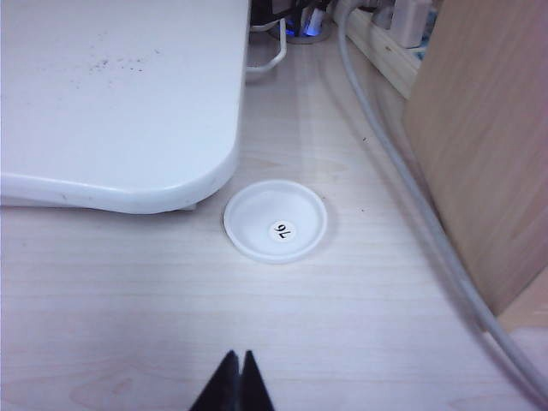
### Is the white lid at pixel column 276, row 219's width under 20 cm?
Yes

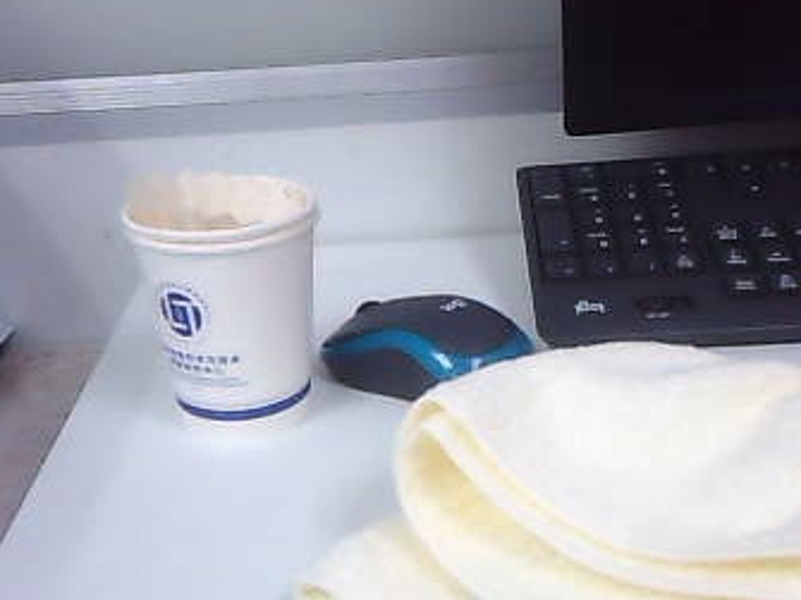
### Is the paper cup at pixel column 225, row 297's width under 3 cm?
No

